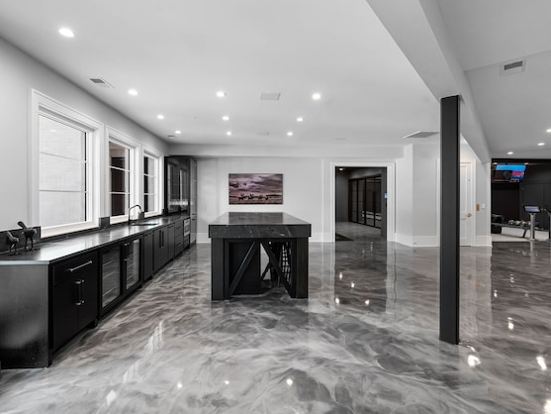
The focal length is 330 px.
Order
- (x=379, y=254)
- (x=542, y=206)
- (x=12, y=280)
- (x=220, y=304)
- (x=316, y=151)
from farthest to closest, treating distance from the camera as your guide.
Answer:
(x=542, y=206) → (x=316, y=151) → (x=379, y=254) → (x=220, y=304) → (x=12, y=280)

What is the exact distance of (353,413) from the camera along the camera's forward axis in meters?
1.90

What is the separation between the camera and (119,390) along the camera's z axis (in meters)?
2.09

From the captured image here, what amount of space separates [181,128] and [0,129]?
3.83m

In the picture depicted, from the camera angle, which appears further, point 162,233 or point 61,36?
point 162,233

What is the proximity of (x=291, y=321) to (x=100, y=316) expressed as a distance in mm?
1892

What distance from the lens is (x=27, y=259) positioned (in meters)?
2.34

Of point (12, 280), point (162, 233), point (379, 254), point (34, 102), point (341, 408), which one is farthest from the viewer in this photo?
point (379, 254)

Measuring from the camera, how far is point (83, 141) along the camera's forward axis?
4268 mm

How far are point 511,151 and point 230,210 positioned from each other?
7.85 metres

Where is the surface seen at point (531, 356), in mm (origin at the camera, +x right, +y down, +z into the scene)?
(2030, 1181, 2625)

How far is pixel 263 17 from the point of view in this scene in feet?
8.01

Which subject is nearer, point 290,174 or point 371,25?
point 371,25

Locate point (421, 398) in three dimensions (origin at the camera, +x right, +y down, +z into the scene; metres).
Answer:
(0.90, 1.18, 2.04)

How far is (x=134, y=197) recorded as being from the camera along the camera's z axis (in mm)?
5855

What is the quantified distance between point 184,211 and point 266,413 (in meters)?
6.51

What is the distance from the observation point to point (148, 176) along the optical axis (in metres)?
7.07

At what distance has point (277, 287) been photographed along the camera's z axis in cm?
458

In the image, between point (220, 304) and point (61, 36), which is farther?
point (220, 304)

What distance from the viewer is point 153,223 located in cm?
556

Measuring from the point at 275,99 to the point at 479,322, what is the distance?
3558 mm

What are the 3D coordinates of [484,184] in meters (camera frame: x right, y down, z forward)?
(5.54, -0.59, 8.76)

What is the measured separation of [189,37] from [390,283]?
4056mm
